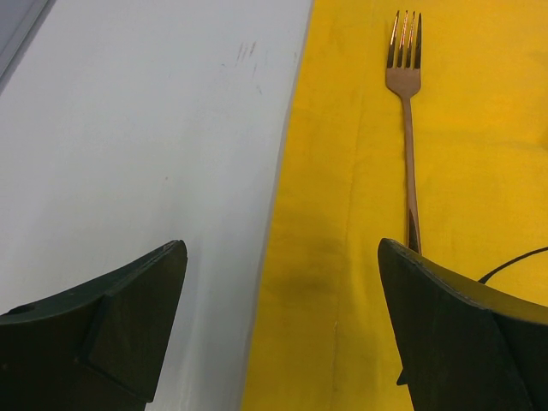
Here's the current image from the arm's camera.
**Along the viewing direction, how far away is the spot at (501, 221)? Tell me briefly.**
The camera depth at the spot at (501, 221) is 0.187 metres.

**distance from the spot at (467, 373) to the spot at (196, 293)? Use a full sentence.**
From the spot at (467, 373) to the spot at (196, 293) it is 0.131 metres.

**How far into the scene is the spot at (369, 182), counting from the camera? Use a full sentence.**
The estimated depth of the spot at (369, 182) from the camera is 0.198 metres.

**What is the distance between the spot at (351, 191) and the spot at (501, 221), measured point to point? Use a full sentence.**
The distance separating the spot at (351, 191) and the spot at (501, 221) is roughly 0.086 metres.

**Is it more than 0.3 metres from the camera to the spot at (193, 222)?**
no

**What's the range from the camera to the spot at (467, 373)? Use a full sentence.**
The z-distance from the camera to the spot at (467, 373) is 0.078 metres.

